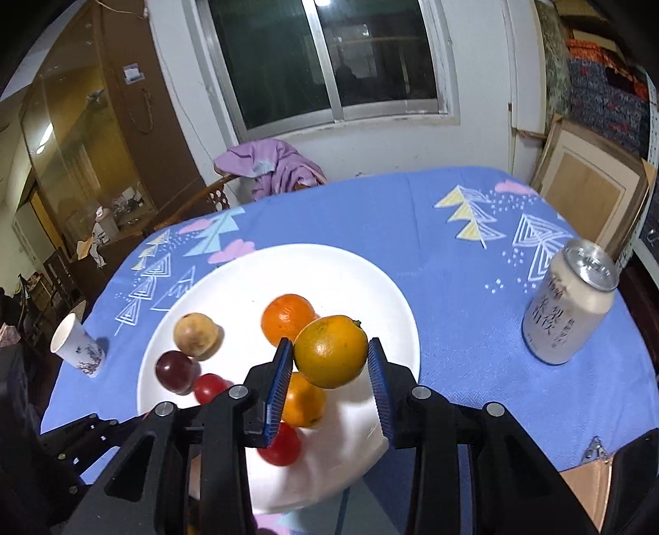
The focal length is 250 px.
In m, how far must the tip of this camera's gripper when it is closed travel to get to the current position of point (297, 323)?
0.066

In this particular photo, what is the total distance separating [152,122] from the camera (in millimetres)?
793

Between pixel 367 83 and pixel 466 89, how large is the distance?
1.576 feet

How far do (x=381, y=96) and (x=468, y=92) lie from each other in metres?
0.432

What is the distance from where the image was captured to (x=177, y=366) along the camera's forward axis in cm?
18.4

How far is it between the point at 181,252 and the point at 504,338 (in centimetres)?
49.9

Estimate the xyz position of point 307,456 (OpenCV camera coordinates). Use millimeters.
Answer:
(-16, 120, 144)

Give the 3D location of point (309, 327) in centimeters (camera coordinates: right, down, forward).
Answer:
(-1.0, 2.2, 12.0)

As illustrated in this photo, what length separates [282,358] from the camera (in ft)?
0.340

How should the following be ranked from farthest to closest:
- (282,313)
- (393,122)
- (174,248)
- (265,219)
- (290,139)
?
(290,139) → (393,122) → (174,248) → (265,219) → (282,313)

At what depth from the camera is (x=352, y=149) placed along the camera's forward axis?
3.612ft

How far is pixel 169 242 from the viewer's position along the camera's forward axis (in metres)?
0.457

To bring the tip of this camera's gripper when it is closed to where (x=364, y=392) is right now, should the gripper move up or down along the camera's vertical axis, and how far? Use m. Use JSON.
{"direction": "down", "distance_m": 0.045}

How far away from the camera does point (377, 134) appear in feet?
3.395

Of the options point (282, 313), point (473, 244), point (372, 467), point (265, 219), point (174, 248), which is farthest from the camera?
point (174, 248)

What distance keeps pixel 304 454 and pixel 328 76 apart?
1.346 m

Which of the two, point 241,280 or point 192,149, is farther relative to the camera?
point 192,149

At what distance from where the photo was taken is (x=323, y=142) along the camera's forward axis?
109.8 centimetres

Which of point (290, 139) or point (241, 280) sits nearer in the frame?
point (241, 280)

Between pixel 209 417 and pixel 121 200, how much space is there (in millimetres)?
1840

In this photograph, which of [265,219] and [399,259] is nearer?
[399,259]

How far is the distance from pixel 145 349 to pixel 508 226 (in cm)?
49.9

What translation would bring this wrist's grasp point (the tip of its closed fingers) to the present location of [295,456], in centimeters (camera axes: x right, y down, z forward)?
(-2.4, 7.4, 0.2)

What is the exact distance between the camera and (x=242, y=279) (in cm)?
27.6

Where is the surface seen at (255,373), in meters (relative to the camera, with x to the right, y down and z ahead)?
(-0.029, 0.036, 0.092)

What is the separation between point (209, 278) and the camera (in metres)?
0.269

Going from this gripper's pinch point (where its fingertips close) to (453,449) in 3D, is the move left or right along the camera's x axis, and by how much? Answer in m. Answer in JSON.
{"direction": "right", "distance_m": 0.031}
